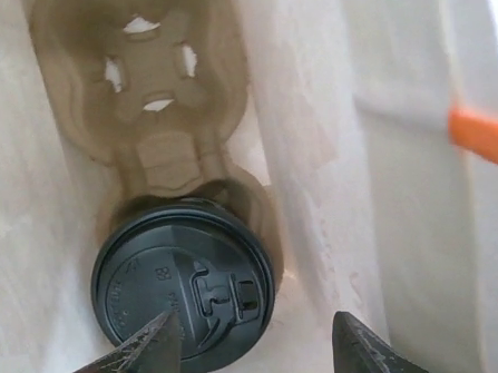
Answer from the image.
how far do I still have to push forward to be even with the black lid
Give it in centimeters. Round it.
Roughly 4 centimetres ahead of the tips.
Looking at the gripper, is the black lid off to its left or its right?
Left, judging by the image.
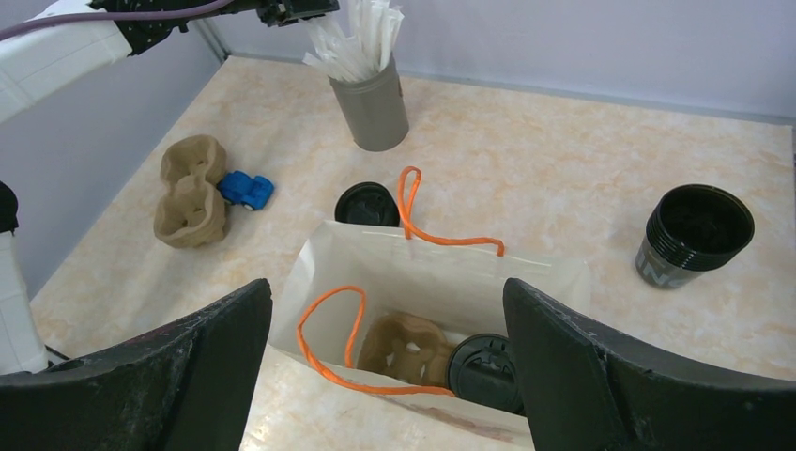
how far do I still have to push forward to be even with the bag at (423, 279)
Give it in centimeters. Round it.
Roughly 14 centimetres ahead of the tips.
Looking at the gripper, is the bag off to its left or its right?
Right, judging by the image.
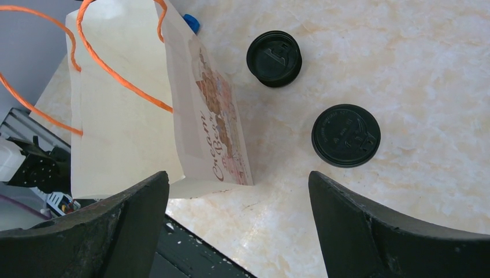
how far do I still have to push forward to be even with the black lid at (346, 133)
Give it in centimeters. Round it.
Roughly 14 centimetres ahead of the tips.
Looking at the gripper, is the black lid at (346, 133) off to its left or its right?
Right, judging by the image.
